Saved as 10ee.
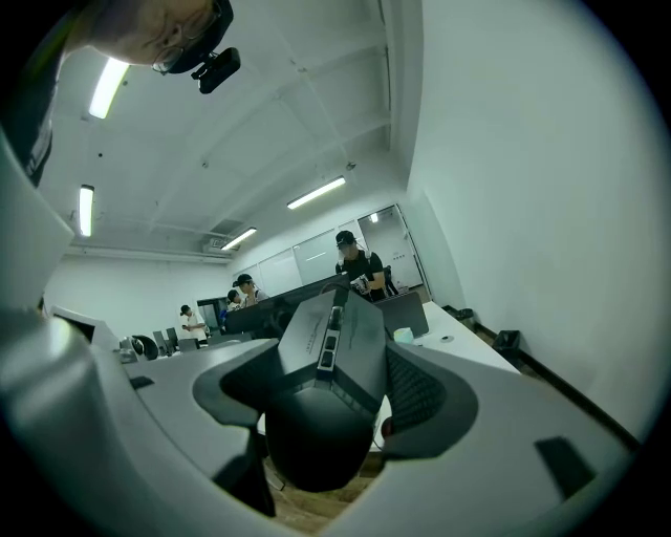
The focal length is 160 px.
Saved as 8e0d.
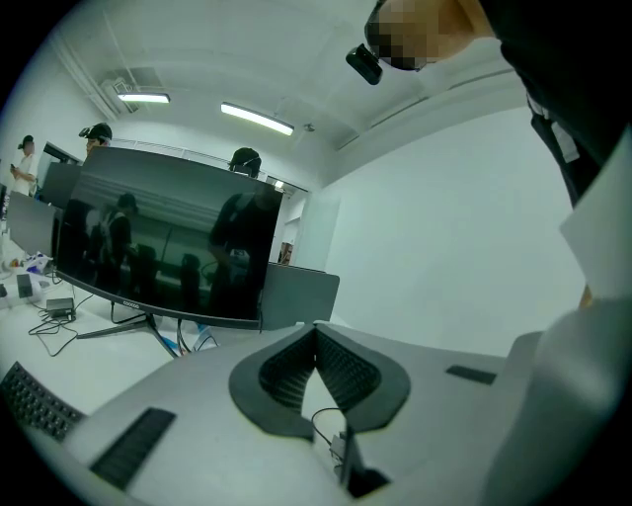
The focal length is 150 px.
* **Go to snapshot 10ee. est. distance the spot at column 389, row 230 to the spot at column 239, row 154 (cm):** 323
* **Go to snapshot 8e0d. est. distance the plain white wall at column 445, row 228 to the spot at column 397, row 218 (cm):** 49
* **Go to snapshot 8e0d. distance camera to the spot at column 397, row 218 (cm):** 135
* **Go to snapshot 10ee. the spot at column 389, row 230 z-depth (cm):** 332
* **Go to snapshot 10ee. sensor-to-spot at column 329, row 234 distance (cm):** 347
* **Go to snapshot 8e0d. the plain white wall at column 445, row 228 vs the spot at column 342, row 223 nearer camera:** plain white wall at column 445, row 228
